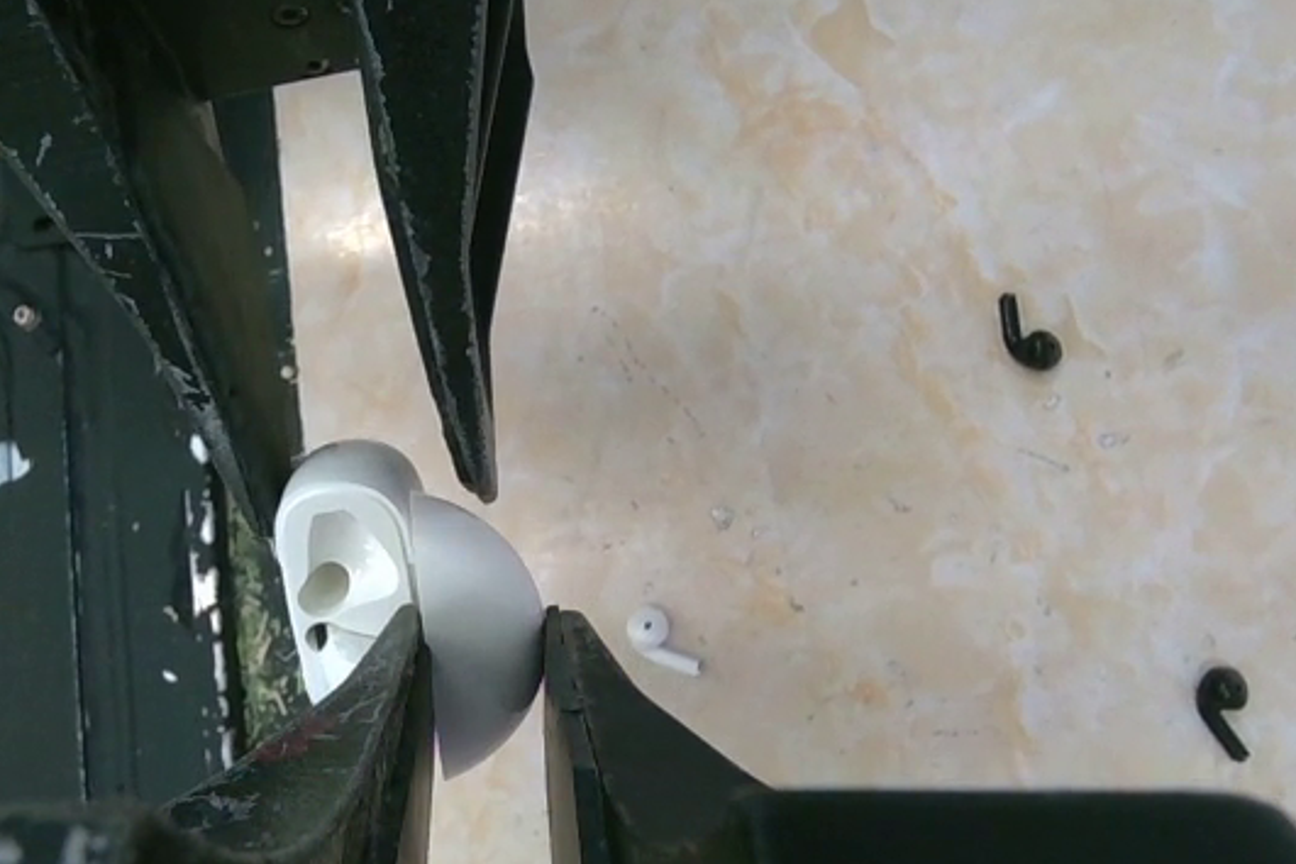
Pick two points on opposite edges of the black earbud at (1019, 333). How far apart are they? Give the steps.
Real size ≈ 2.8 cm
Edge pixels: (1000, 314), (1054, 368)
Size in the image = √((1054 - 1000)² + (368 - 314)²) = 76 px
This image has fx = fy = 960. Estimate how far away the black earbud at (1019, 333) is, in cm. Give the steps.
Depth = focal length × real size / size in the image = 960 × 2.8 / 76 = 35.4 cm
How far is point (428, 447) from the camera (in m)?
0.39
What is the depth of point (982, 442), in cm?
35.8
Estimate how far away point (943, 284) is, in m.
0.37
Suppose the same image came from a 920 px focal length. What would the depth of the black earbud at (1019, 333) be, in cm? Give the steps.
Depth = focal length × real size / size in the image = 920 × 2.8 / 76 = 33.9 cm
